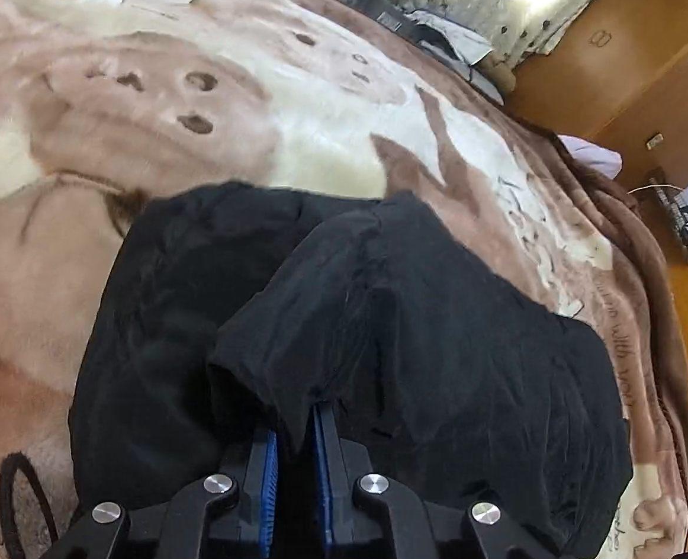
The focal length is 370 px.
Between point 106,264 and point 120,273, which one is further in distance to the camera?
point 106,264

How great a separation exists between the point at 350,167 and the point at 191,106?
16.4 centimetres

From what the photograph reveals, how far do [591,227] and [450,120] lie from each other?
0.489 meters

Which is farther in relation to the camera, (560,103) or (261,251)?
(560,103)

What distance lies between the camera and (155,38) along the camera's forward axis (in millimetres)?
304

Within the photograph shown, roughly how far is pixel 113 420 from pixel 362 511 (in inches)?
4.24

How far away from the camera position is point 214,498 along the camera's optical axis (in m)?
0.065

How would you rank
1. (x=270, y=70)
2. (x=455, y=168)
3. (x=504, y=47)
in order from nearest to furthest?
(x=270, y=70), (x=455, y=168), (x=504, y=47)

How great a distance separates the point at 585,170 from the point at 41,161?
124.6 cm

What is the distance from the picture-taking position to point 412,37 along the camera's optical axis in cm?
126.0

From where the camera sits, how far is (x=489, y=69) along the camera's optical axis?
4.371 ft

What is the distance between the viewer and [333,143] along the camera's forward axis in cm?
36.4

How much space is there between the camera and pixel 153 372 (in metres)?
0.131

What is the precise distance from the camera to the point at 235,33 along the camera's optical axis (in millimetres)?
406

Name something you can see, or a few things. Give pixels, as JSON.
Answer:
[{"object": "wooden wardrobe", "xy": [645, 51]}, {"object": "black cord", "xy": [7, 501]}, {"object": "large black padded jacket", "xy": [396, 318]}]

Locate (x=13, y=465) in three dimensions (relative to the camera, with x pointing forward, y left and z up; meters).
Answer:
(0.102, 0.157, -0.086)

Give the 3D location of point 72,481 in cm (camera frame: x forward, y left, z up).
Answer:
(11.9, 12.9, -9.6)

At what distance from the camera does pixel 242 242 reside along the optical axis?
0.168m
